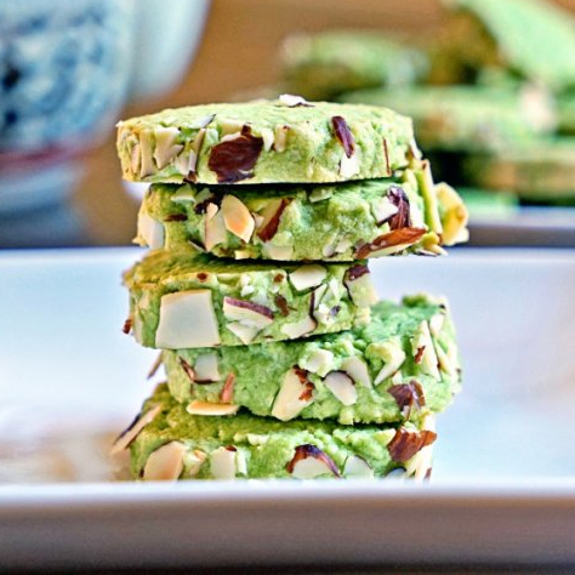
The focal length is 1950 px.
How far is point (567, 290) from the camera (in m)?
0.368
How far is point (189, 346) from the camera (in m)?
0.297
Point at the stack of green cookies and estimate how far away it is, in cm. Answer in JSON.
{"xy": [286, 292], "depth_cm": 29.4}
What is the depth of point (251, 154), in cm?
28.8
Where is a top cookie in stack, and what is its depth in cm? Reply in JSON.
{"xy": [266, 143], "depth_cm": 28.7}
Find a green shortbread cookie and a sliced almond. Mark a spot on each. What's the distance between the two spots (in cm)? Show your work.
Green shortbread cookie: at (301, 218), depth ≈ 29.1 cm
Sliced almond: at (391, 243), depth ≈ 29.7 cm
Gap across the image ≈ 1.4 cm
Depth gap = 29.7 - 29.1 = 0.6 cm
Total distance = √(gap across the image² + depth gap²) = √(1.4² + 0.6²) = 1.5 cm
